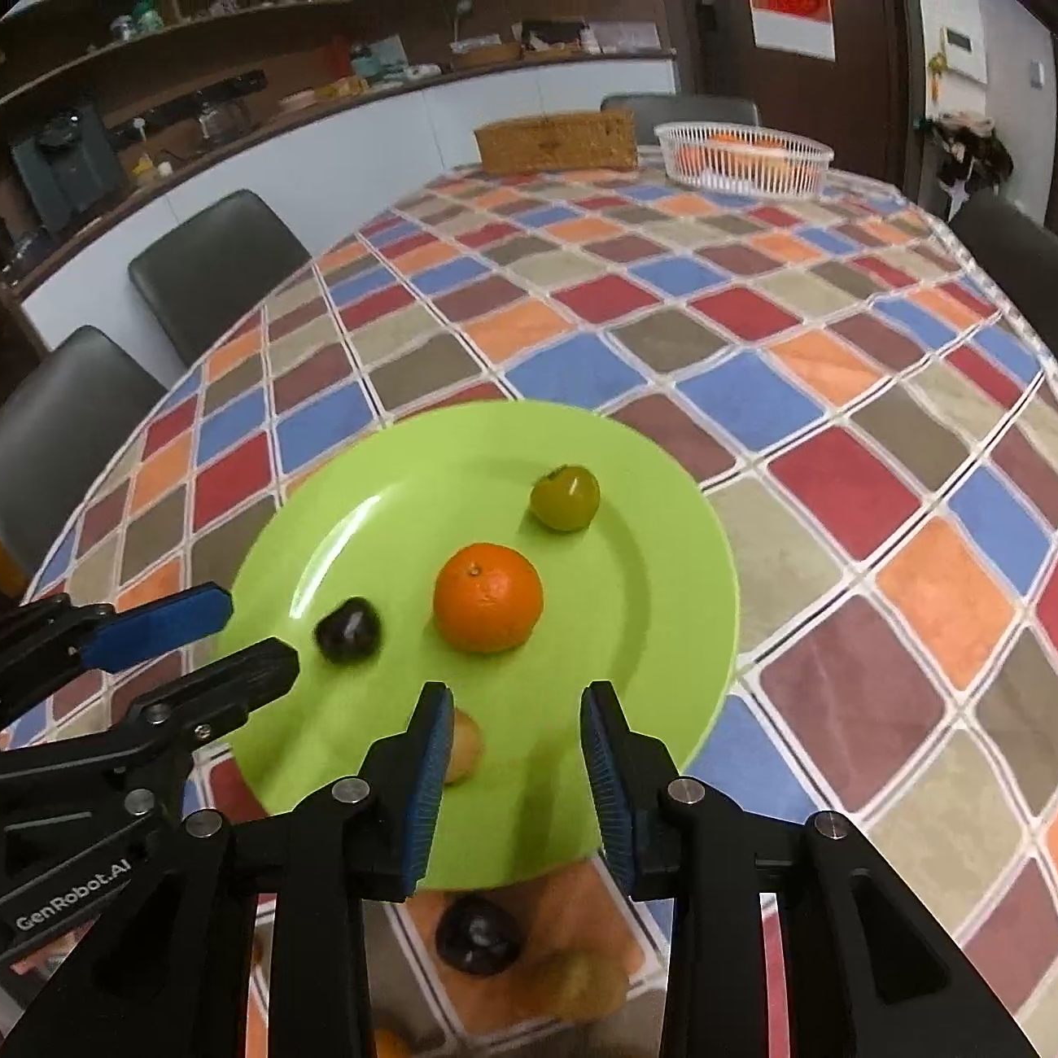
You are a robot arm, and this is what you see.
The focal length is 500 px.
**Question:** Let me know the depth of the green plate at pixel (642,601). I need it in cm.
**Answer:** That's 18.6cm.

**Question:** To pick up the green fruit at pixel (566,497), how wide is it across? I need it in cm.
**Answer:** 2.8cm, roughly.

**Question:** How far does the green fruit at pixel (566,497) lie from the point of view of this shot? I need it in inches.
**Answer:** 7.9in.

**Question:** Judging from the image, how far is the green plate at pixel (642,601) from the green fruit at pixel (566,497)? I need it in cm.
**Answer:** Straight line: 5.1cm.

